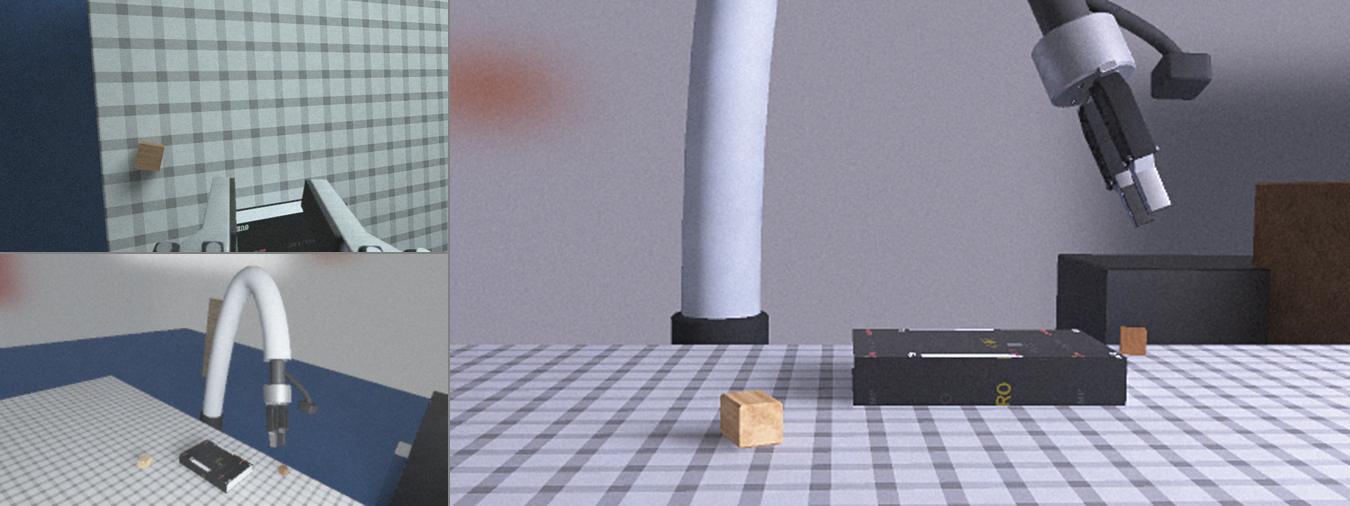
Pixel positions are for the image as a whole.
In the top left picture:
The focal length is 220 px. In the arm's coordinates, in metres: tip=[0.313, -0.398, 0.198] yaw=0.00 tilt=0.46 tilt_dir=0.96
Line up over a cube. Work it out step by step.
Cube: at (149, 156)
Going straight down, the gripper lands at: (215, 156)
Error right in the picture ≈ -0.062 m
Error up in the picture ≈ 0.005 m
Picture right, in the arm's axes = (cos(yaw), sin(yaw)) = (cos(0.00), sin(0.00)) = (1.000, 0.000)
Picture up, in the arm's axes = (-sin(yaw), cos(yaw)) = (0.000, 1.000)
Move = error right × picture right + error up × picture up = -0.062 × (1.000, 0.000) + 0.005 × (0.000, 1.000) = (-0.062, 0.005) m
New position = tip + move = (0.313, -0.398) + (-0.062, 0.005) = (0.251, -0.393) m
Length of the move = √((-0.062)² + 0.005²) = 0.062 m
Lined up before the move (within 0.02 m)? 0.062 ≥ 0.02, so no
